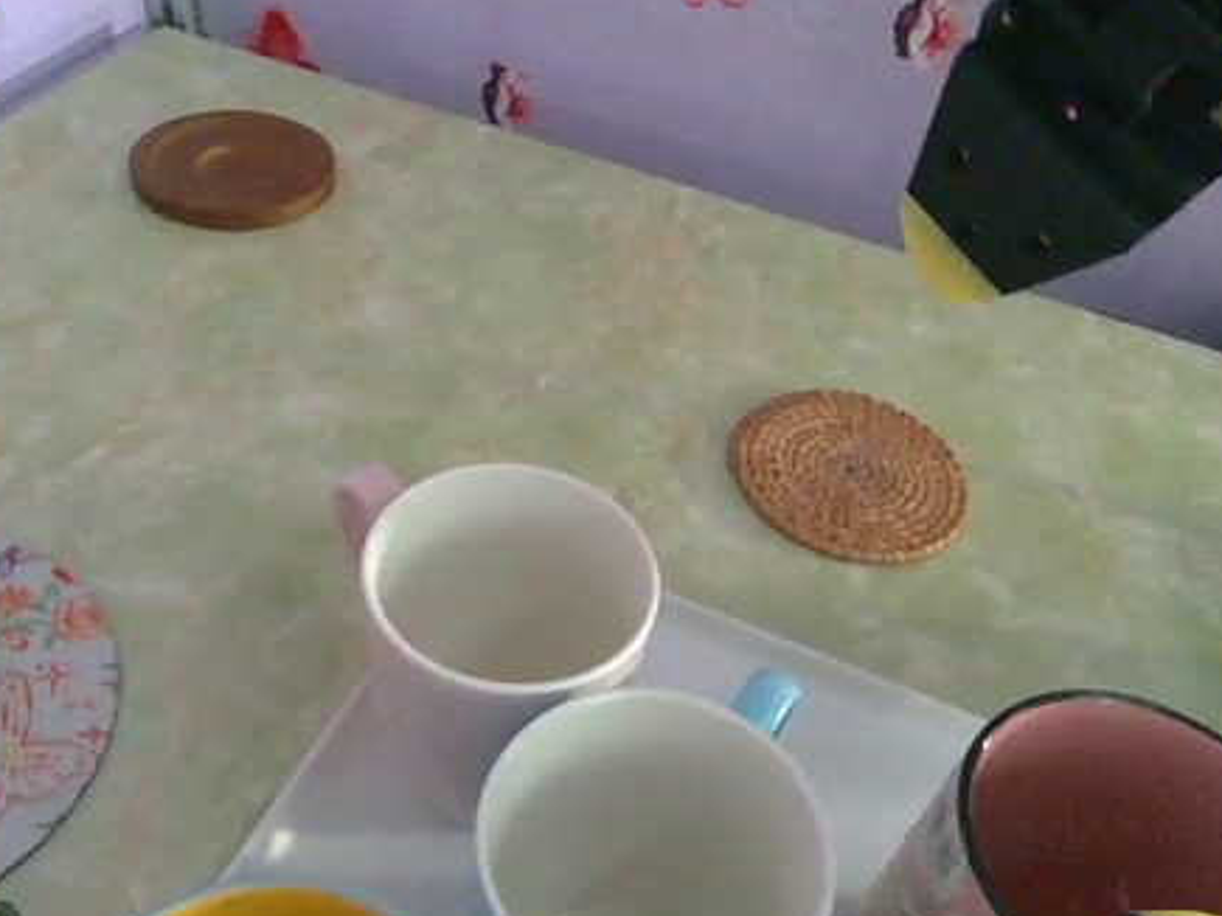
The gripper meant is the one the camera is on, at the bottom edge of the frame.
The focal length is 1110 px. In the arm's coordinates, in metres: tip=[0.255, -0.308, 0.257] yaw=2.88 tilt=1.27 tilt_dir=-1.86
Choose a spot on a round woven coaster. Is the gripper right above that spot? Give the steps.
Round woven coaster: at (846, 470)
Going straight down, the gripper lands: below the picture
Offset right in the picture: about 0.146 m
Offset up in the picture: about 0.324 m
Picture right, in the arm's axes = (cos(yaw), sin(yaw)) = (cos(2.88), sin(2.88)) = (-0.966, 0.259)
Picture up, in the arm's axes = (-sin(yaw), cos(yaw)) = (-0.259, -0.966)
Move = offset right * picture right + offset up * picture up = 0.146 * (-0.966, 0.259) + 0.324 * (-0.259, -0.966) = (-0.225, -0.275) m
Target = tip + move = (0.255, -0.308) + (-0.225, -0.275) = (0.030, -0.583) m
Distance to move = sqrt((-0.225)^2 + (-0.275)^2) = 0.355 m
Lined up (within 0.02 m)? 0.355 >= 0.02, so no
